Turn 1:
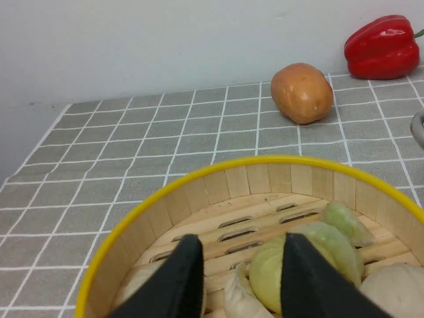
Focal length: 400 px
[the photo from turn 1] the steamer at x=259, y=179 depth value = 14 in.
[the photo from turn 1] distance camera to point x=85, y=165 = 18 in.
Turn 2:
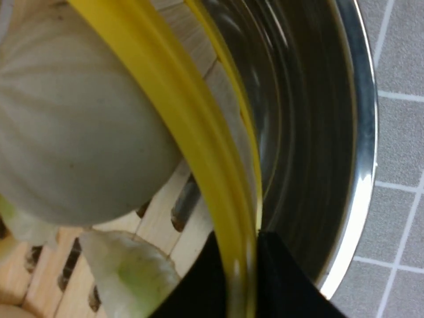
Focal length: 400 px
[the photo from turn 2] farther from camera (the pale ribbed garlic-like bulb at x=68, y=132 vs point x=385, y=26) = Point x=385, y=26.
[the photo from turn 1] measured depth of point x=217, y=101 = 21 in.
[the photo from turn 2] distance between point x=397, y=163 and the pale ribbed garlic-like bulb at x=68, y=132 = 7 in.
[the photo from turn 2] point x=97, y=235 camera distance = 5 in.
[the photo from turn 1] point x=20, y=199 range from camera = 17 in.
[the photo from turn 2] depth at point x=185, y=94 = 3 in.
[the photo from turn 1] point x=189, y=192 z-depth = 13 in.
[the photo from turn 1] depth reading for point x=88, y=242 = 14 in.
